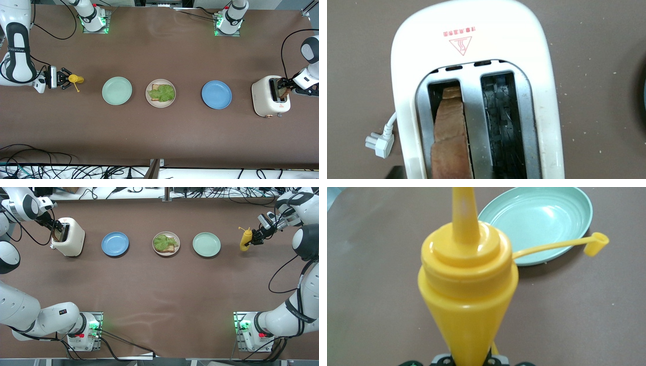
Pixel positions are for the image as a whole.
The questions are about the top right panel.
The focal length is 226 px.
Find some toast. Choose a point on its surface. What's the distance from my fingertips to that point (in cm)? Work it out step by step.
Where the fingertips would meet: at (447, 175), depth: about 16.4 cm
Toast: at (453, 170), depth: about 11.3 cm
Ahead = object depth - fingertip depth = 11.3 - 16.4 = -5.1 cm
Right of the fingertips: about 0.6 cm
Down from the fingertips: about -2.2 cm
Straight-line distance = sqrt(ahead^2 + right^2 + down^2) = sqrt((-5.1)^2 + 0.6^2 + (-2.2)^2) = 5.6 cm
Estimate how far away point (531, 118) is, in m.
0.17
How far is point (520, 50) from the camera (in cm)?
16.7
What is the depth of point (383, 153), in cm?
32.4
